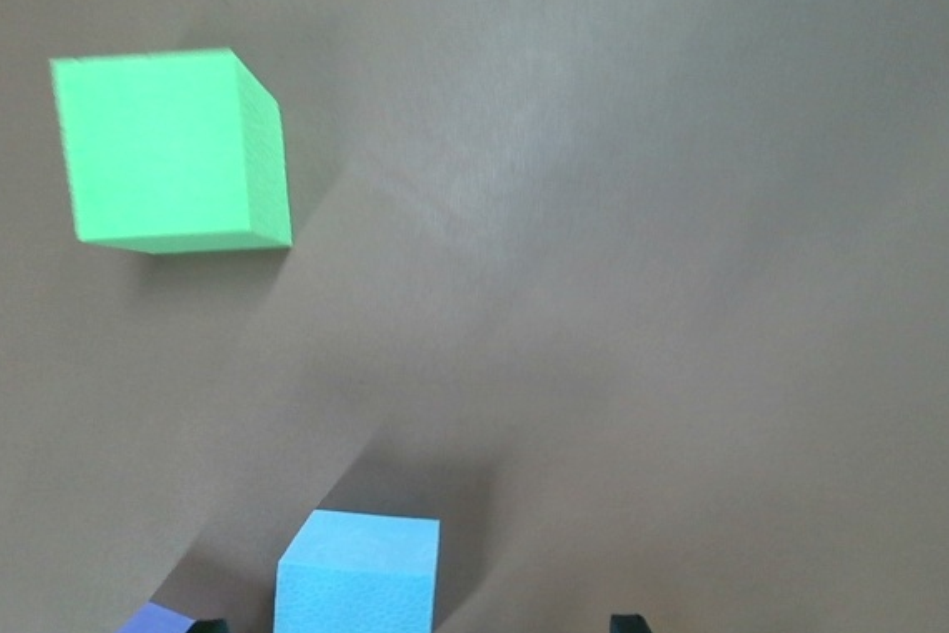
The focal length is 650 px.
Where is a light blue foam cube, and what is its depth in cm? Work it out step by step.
Pixel: (357, 573)
Opposite edges: (276, 606), (432, 618)
Span in pixels = sqrt((432 - 276)**2 + (618 - 606)**2) = 156 px
Real span ~ 5.9 cm
Distance = focal length * real span / span in pixels = 650 * 5.9 / 156 = 24.6 cm
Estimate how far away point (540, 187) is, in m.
0.279
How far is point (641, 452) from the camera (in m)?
0.296
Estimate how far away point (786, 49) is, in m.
0.272
